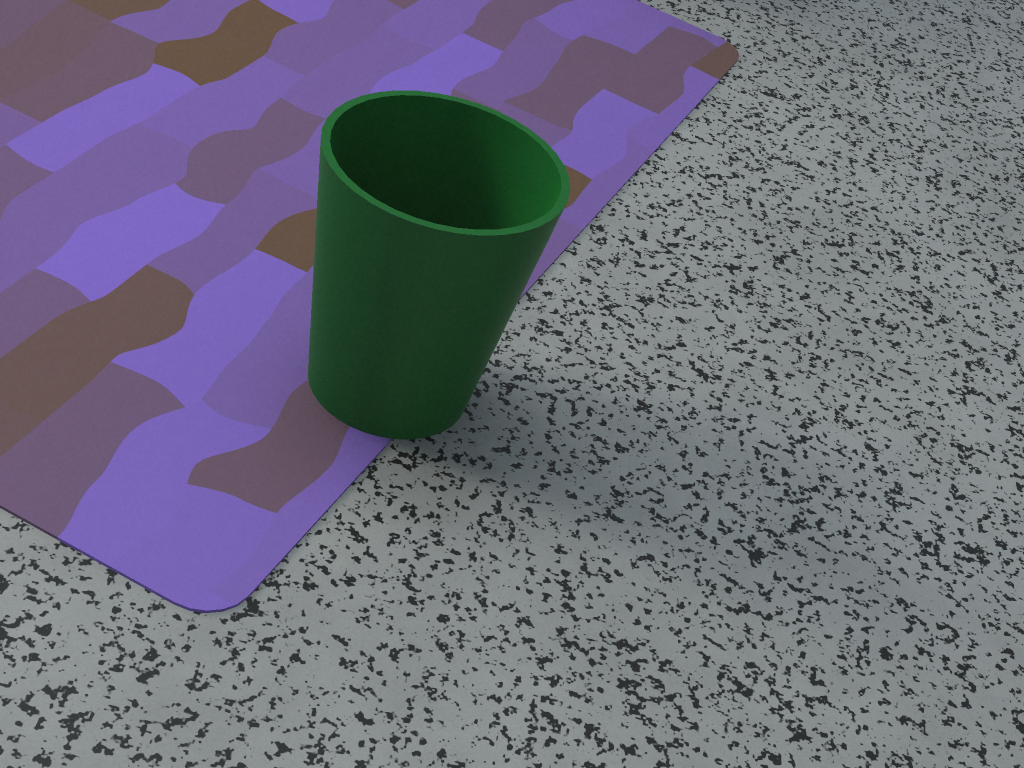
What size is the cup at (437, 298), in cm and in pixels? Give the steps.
Real span ≈ 11.6 cm
Endpoints: (430, 435), (448, 95)
Span in pixels = √((448 - 430)² + (435 - 95)²) = 340 px
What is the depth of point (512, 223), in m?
0.576
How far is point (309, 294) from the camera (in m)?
0.627
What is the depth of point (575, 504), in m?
0.576
